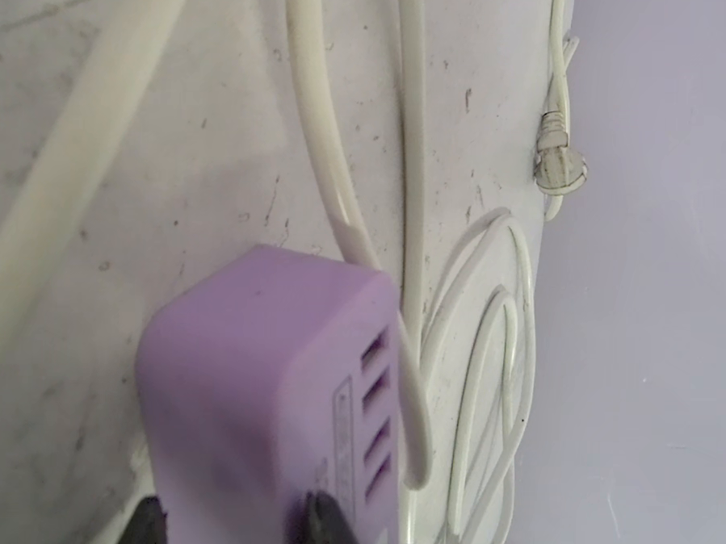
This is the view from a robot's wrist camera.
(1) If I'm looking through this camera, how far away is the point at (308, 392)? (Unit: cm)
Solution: 9.4 cm.
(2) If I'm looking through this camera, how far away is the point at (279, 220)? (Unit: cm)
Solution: 13.2 cm.
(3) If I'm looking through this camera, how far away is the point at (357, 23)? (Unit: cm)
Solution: 15.1 cm.
